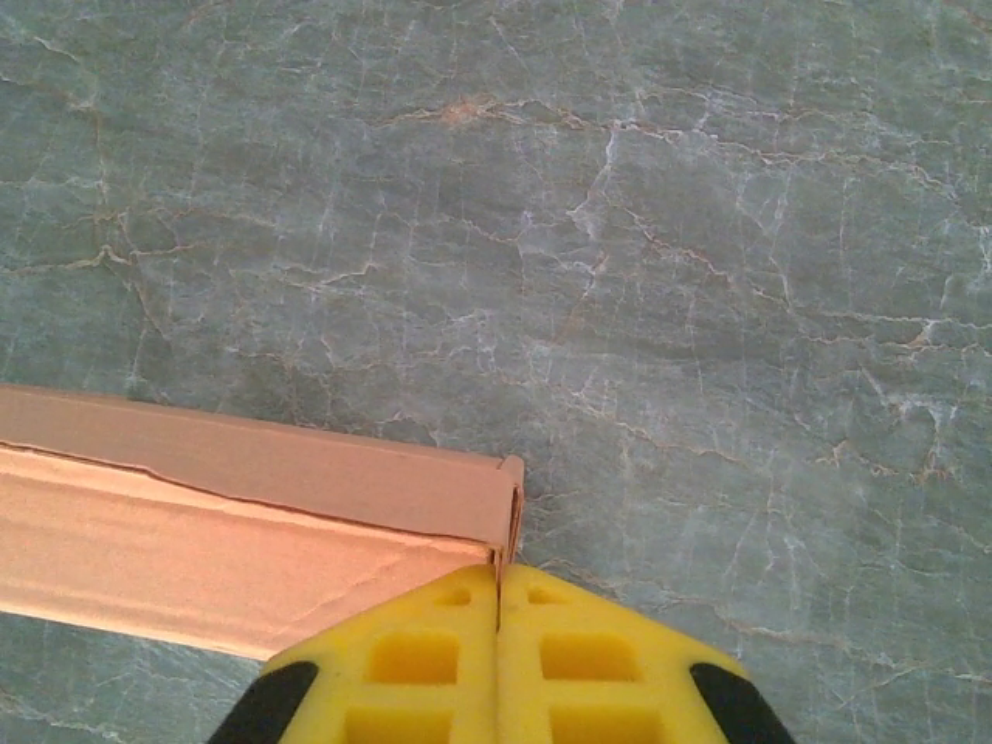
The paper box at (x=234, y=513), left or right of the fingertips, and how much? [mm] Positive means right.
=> -48
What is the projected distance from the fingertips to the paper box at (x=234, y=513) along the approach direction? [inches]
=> 0.6
